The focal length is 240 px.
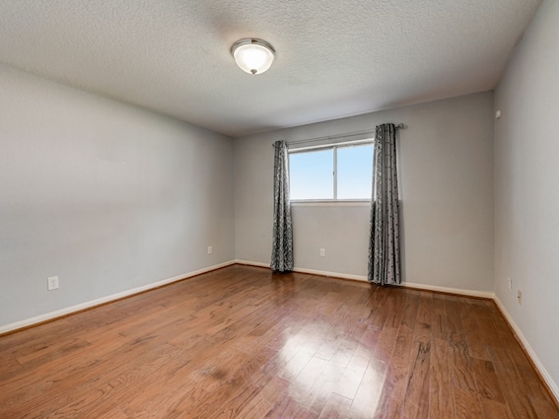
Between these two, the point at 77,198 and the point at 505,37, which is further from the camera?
the point at 77,198

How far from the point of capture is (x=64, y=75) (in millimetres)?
2464

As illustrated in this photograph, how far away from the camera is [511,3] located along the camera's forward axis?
4.90 ft

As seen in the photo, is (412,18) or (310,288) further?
(310,288)

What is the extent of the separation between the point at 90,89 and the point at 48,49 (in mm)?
708

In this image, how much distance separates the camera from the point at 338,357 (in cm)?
176

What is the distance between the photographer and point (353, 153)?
3572mm

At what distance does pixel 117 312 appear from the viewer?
2.69m

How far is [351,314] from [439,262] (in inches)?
55.6

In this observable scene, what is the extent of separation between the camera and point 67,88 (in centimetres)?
265

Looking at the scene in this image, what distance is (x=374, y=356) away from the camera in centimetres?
176

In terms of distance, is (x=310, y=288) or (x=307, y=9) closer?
(x=307, y=9)

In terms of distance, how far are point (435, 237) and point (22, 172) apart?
14.5 ft

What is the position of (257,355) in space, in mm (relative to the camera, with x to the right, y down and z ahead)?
(-153, 1077, 1816)

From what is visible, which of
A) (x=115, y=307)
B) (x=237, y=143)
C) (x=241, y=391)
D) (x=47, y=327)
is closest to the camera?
(x=241, y=391)

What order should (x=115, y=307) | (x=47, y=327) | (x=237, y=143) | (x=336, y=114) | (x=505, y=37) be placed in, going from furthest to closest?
(x=237, y=143) → (x=336, y=114) → (x=115, y=307) → (x=47, y=327) → (x=505, y=37)

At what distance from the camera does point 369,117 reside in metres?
3.36

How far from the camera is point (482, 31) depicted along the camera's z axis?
5.70ft

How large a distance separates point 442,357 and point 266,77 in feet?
9.27

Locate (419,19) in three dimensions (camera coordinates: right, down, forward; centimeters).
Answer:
(97, -131, 164)

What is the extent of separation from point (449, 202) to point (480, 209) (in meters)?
0.32

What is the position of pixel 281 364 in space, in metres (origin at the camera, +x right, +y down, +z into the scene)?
(0.02, 1.08, 1.70)

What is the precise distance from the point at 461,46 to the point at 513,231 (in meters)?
1.61
